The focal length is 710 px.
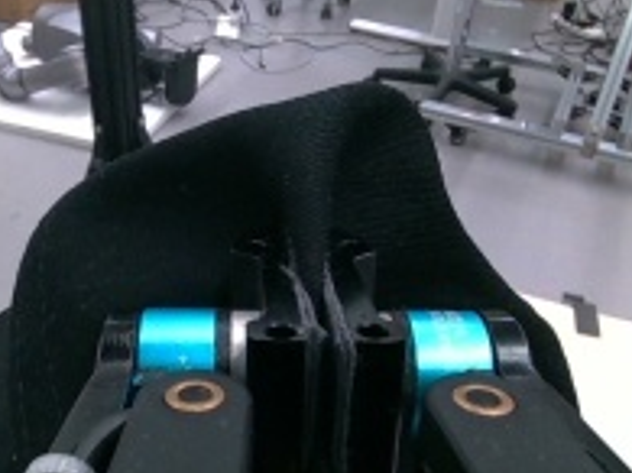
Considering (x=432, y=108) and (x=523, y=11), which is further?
(x=523, y=11)

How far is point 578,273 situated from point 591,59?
1.158 metres

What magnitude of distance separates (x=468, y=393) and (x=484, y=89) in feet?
7.867

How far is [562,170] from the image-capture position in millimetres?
2135

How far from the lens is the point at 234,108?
2.299 meters

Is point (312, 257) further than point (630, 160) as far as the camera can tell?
No

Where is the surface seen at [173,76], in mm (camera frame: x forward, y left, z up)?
(2127, 439, 490)

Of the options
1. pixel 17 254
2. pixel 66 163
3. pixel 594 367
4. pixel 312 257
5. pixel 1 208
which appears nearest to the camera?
pixel 312 257

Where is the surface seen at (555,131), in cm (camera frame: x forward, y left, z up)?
(214.1, -68.5, 30.3)

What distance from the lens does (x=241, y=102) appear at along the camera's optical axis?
7.694 feet

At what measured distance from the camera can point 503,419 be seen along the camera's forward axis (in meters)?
0.073

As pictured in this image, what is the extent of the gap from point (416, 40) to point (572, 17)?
0.740 m

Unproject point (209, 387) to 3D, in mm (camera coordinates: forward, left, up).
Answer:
(72, 11, -16)

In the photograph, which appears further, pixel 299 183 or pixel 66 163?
pixel 66 163

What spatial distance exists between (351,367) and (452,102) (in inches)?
93.02

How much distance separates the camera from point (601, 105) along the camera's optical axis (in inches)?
81.55

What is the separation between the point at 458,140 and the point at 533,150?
0.220 meters

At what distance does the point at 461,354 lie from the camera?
8.8cm

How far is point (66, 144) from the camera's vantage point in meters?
2.015

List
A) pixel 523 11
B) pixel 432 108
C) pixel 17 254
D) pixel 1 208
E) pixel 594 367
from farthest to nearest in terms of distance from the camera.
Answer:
pixel 523 11, pixel 432 108, pixel 1 208, pixel 17 254, pixel 594 367

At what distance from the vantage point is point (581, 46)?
280.6cm

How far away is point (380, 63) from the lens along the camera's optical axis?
2656 mm
